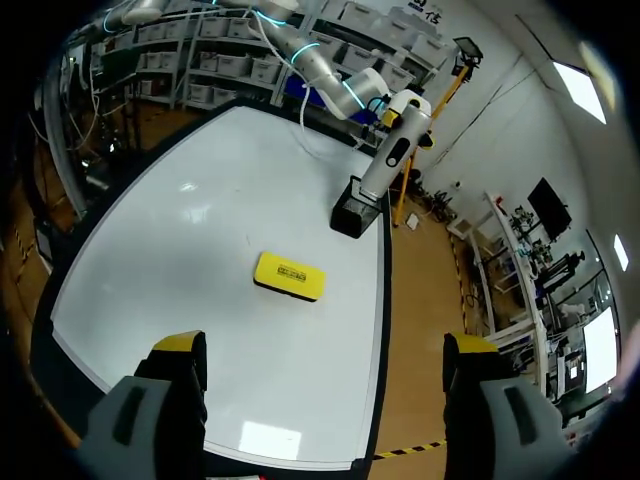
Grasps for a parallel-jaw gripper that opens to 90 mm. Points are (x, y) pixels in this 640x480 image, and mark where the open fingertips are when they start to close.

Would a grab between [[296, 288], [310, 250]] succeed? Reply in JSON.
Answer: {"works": false, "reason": "finger_hits_object"}

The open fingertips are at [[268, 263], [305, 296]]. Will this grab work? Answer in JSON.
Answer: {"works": false, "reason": "too_narrow"}

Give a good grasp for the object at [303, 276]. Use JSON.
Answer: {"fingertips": [[295, 307], [305, 262]]}

